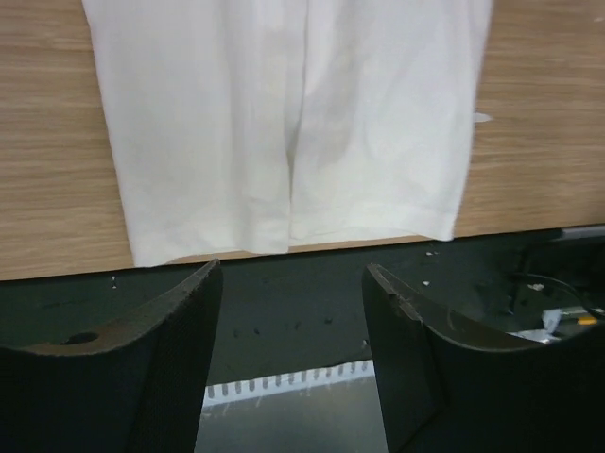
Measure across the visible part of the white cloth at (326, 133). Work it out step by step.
Actual size: about 22.3 cm
Endpoints: (109, 133), (472, 133)
Apparent size = 472 - 109 = 363 px
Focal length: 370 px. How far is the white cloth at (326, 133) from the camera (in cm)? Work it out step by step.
Distance = focal length * actual size / apparent size = 370 * 22.3 / 363 = 22.7 cm
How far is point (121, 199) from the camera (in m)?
0.22
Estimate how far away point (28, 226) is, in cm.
21.4
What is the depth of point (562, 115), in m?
0.28
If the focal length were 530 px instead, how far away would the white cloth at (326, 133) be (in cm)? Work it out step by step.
Distance = focal length * actual size / apparent size = 530 * 22.3 / 363 = 32.6 cm
